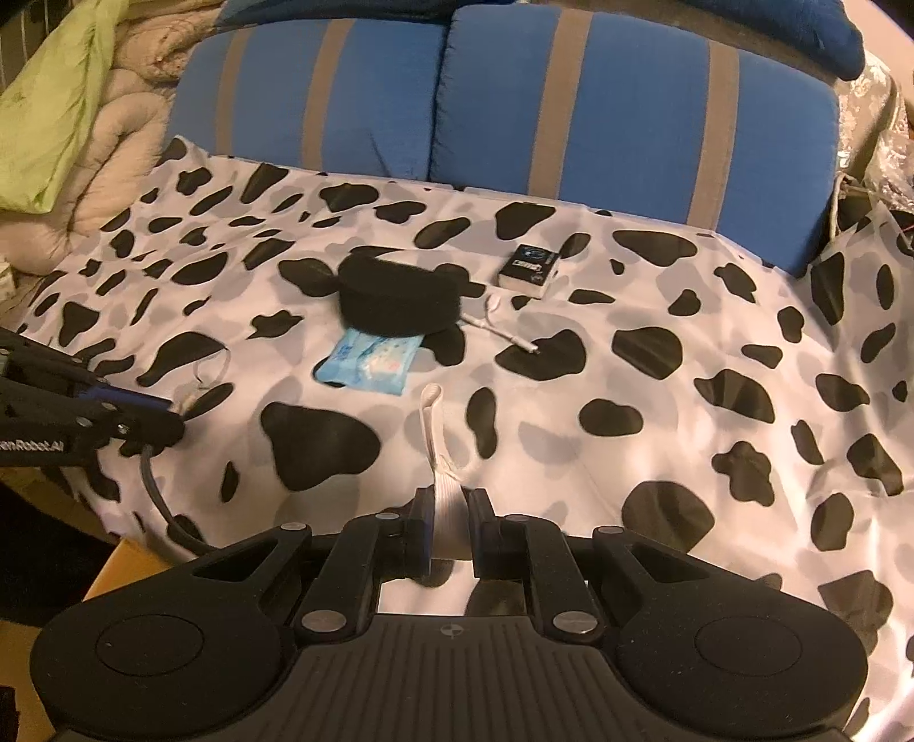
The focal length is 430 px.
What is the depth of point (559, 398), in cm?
33.3
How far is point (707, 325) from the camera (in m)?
0.375
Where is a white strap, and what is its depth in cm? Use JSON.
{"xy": [452, 529], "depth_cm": 12.4}
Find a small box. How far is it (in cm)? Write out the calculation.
Location: (528, 271)
Opposite edges: (506, 262), (552, 277)
Size in pixels = sqrt((552 - 506)^2 + (277 - 262)^2) = 48 px
Real size ≈ 5.2 cm
Depth = focal length * real size / size in pixels = 430 * 5.2 / 48 = 46.6 cm
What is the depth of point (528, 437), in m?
0.312
